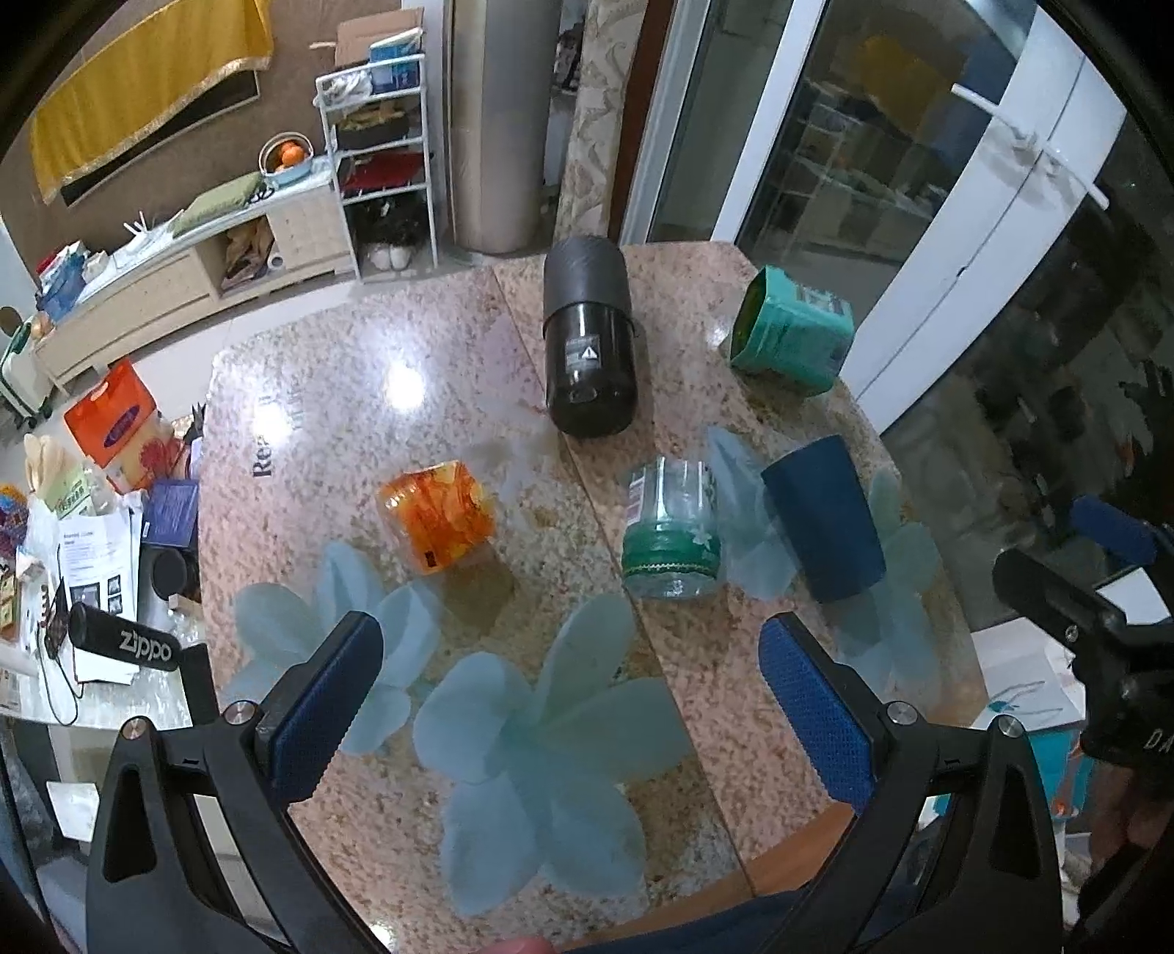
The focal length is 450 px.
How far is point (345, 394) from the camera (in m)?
0.358
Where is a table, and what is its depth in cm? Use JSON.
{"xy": [469, 412], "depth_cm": 36.3}
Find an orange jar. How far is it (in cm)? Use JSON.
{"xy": [436, 514], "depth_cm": 25.7}
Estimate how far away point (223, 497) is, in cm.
30.1
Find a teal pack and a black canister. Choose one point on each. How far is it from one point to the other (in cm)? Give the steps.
Teal pack: at (792, 331), depth: about 34.2 cm
Black canister: at (587, 338), depth: about 31.9 cm
Offset in the image plane: about 18.1 cm
Depth offset = 34.2 - 31.9 = 2.3 cm
Total distance = sqrt(offset in the image plane^2 + depth offset^2) = sqrt(18.1^2 + 2.3^2) = 18.2 cm
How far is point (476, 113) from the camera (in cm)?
103.0
